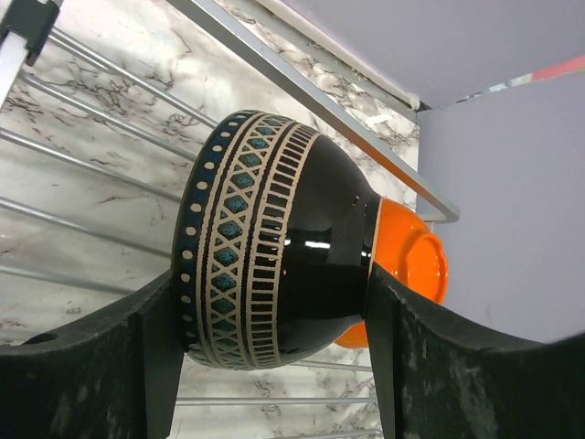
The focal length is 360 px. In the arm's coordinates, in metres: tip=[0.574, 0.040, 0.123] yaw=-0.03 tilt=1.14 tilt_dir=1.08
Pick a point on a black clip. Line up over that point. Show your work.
Black clip: at (31, 18)
Spot straight below the gripper: (281, 269)
Gap right in the image ≈ -0.085 m
Gap up in the image ≈ 0.085 m
Image right, in the arm's axes = (cos(yaw), sin(yaw)) = (cos(-0.03), sin(-0.03)) = (1.000, -0.030)
Image up, in the arm's axes = (-sin(yaw), cos(yaw)) = (0.030, 1.000)
Move = gap right · image right + gap up · image up = -0.085 · (1.000, -0.030) + 0.085 · (0.030, 1.000) = (-0.082, 0.088) m
New position = tip + move = (0.574, 0.040) + (-0.082, 0.088) = (0.492, 0.128) m
Distance to move = √((-0.082)² + 0.088²) = 0.120 m
Lined up to begin with (within 0.02 m)? 0.120 ≥ 0.02, so no
